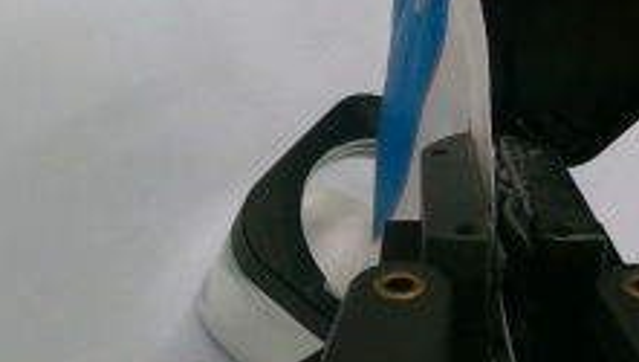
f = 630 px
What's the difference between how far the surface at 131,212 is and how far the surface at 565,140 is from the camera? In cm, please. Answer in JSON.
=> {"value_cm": 5.6}
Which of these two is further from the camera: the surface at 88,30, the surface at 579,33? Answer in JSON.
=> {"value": "surface at 88,30"}
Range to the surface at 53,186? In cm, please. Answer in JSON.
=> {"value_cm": 24.3}
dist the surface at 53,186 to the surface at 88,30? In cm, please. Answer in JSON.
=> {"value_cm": 7.3}
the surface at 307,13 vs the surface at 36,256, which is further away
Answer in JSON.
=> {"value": "surface at 307,13"}
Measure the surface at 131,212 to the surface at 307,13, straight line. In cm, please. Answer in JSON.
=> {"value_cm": 13.7}
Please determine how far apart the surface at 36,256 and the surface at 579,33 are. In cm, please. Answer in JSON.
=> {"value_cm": 19.2}
